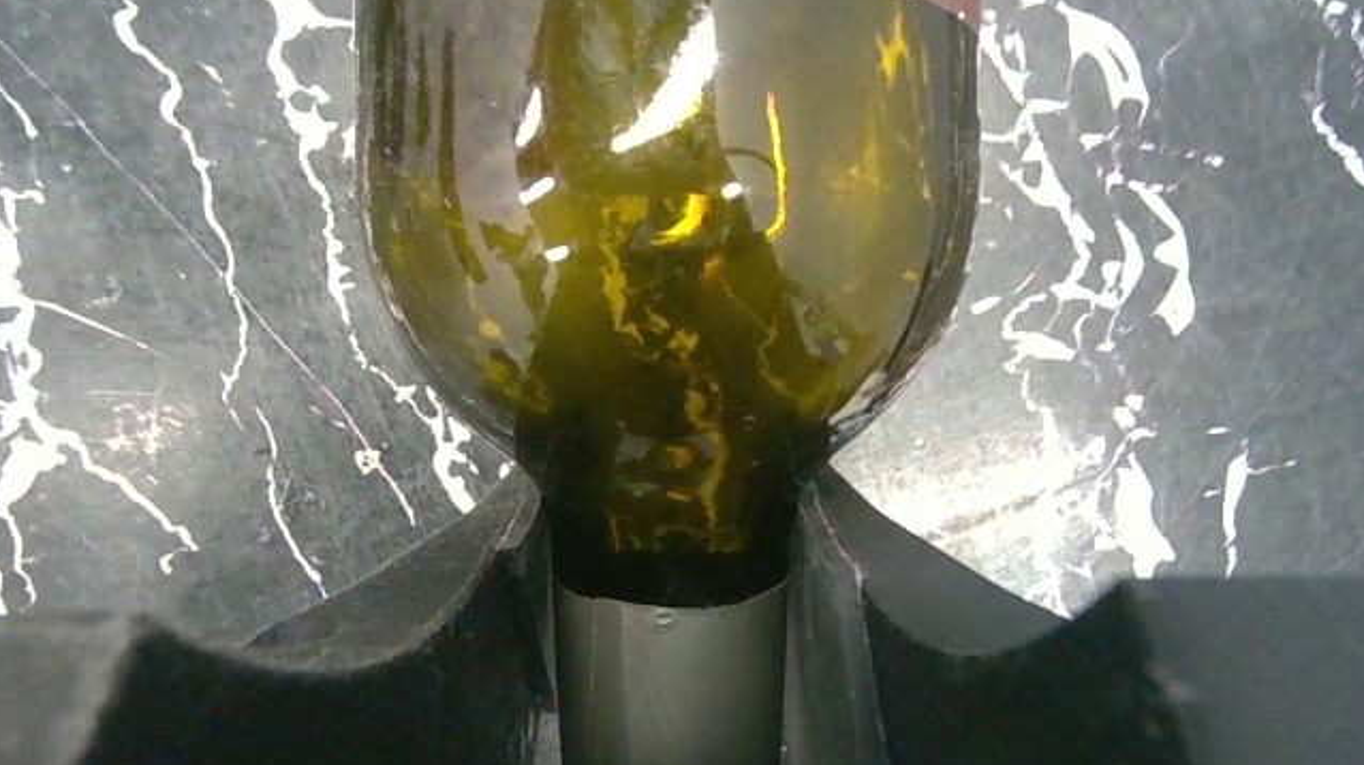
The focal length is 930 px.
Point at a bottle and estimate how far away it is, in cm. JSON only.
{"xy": [668, 133], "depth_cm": 8.2}
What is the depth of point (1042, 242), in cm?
21.7
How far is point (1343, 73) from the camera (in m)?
0.214
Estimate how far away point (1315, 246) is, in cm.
21.4
